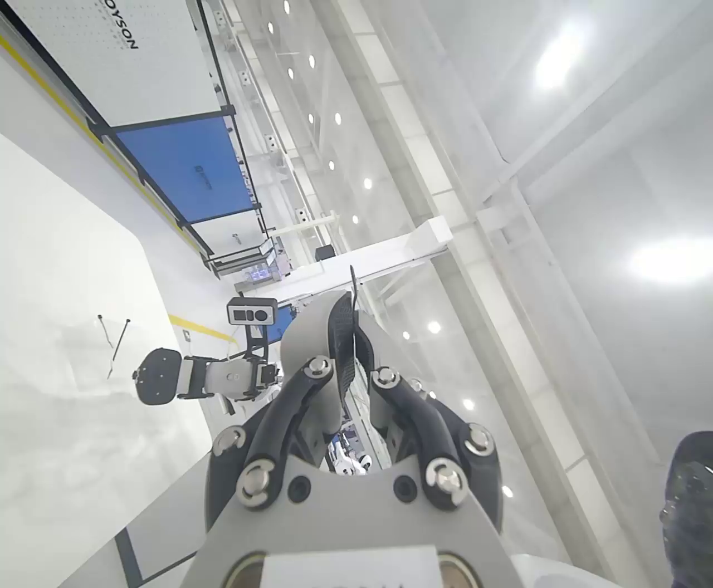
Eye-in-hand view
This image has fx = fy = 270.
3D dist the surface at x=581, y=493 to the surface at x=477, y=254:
9.2 feet.
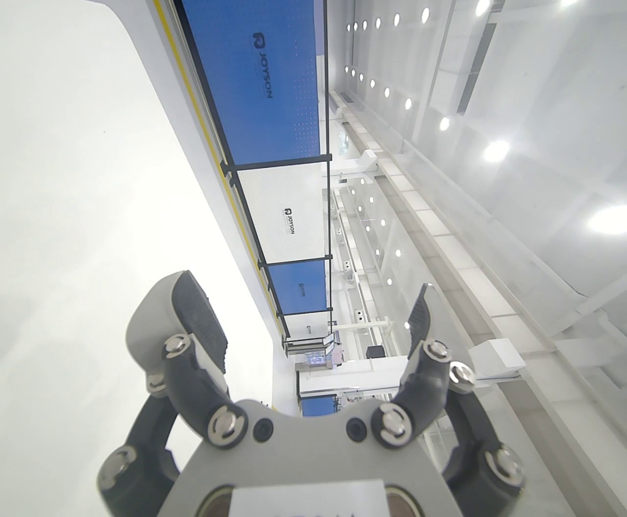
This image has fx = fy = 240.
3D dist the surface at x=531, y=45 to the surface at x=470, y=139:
3.7 feet.
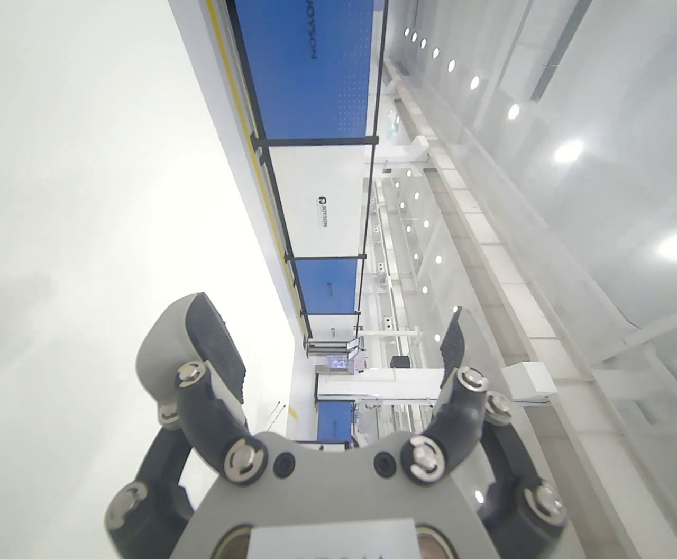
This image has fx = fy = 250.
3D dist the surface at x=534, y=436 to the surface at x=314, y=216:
12.7 feet.
